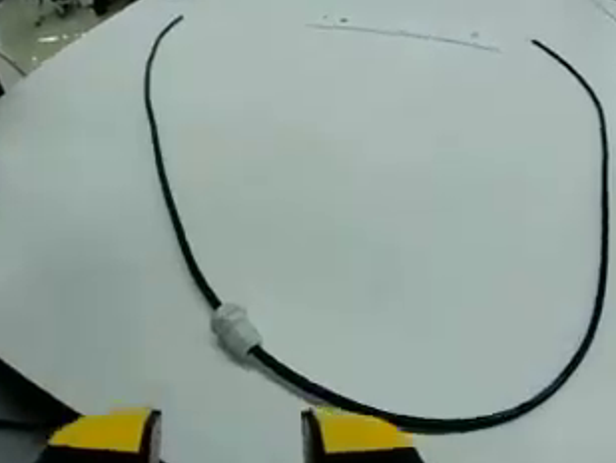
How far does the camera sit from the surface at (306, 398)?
About 21.7 cm.
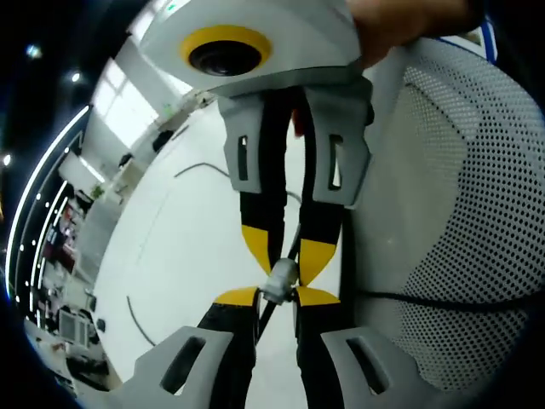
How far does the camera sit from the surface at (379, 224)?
About 21.9 cm.
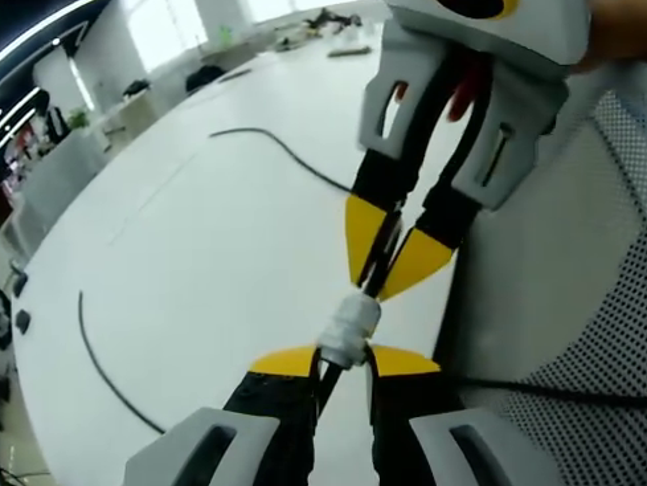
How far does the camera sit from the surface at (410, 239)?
About 11.7 cm.
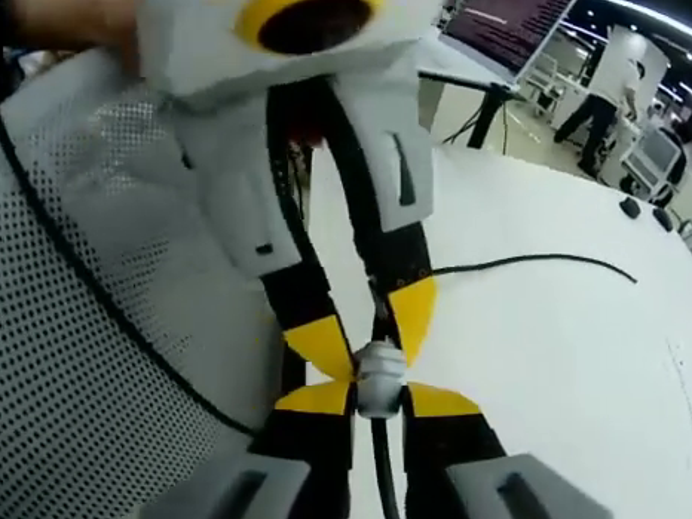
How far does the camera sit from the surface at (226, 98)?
About 7.6 cm.
